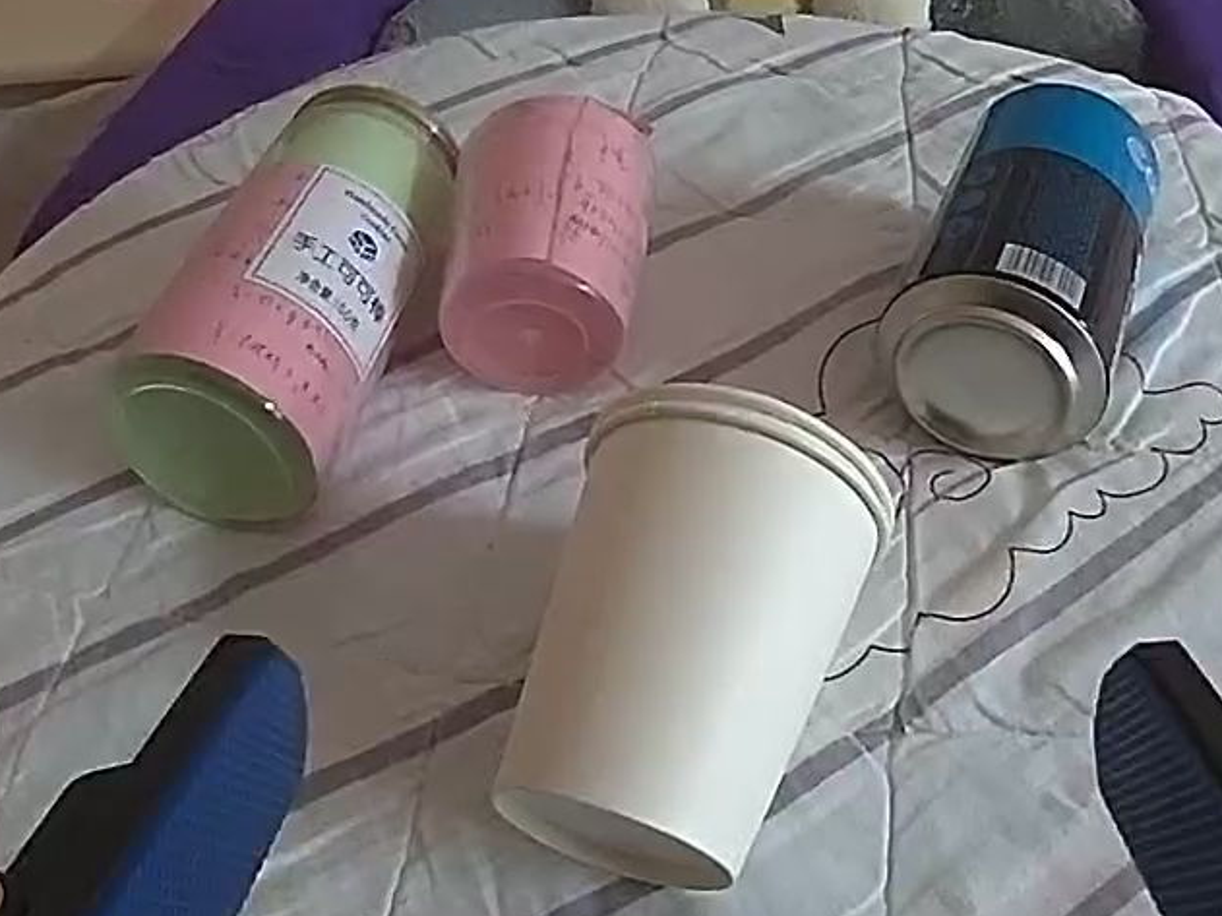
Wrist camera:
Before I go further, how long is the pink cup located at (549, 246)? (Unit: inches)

3.5in

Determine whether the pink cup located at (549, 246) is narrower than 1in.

no

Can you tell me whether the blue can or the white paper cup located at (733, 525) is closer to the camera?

the white paper cup

